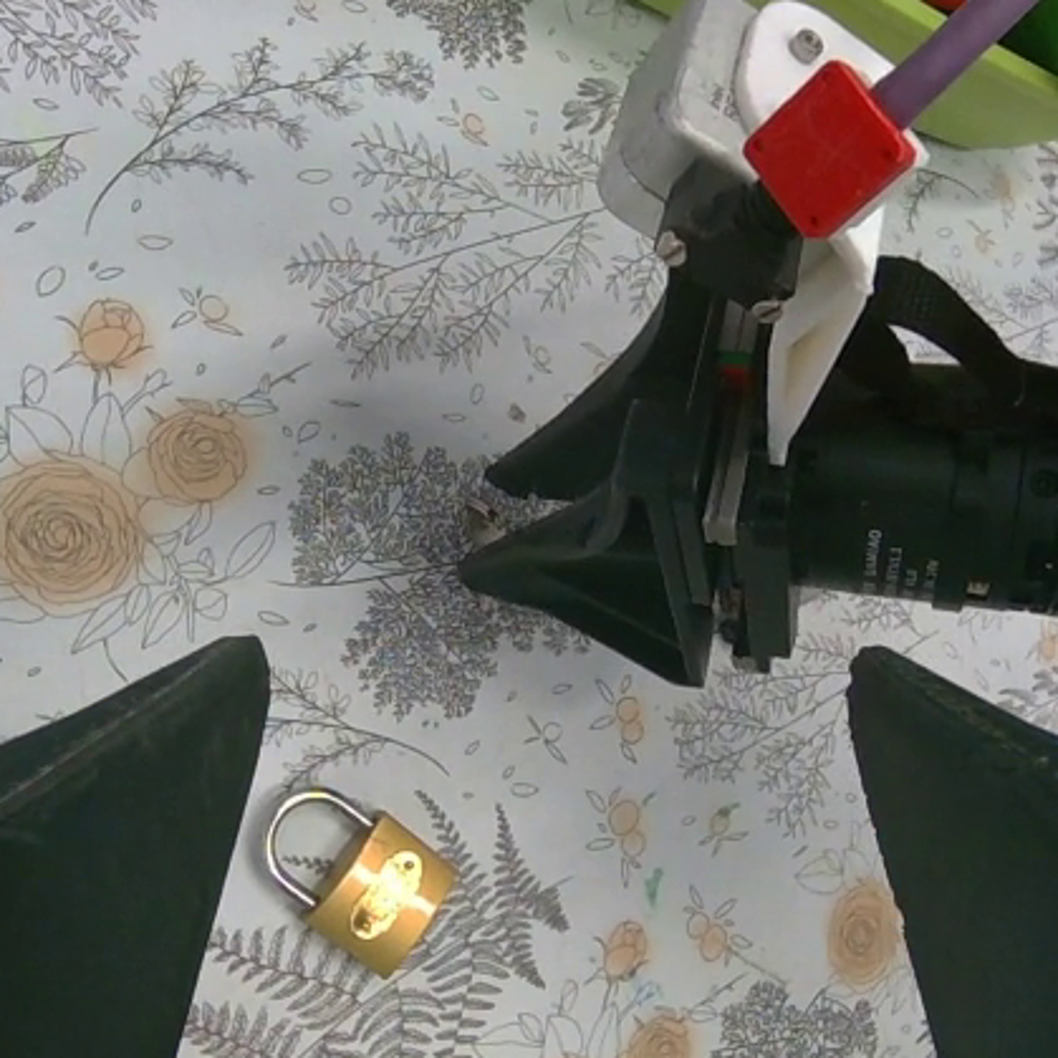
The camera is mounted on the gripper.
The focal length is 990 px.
Please estimate the real-world length of the small brass padlock at (x=377, y=900), taking its longest visible dimension. I need it in inches.
2.1
Quick one: depth of the small brass padlock at (x=377, y=900) in inches?
11.0
the small brass padlock at (x=377, y=900) how wide
I need it in inches.
1.4
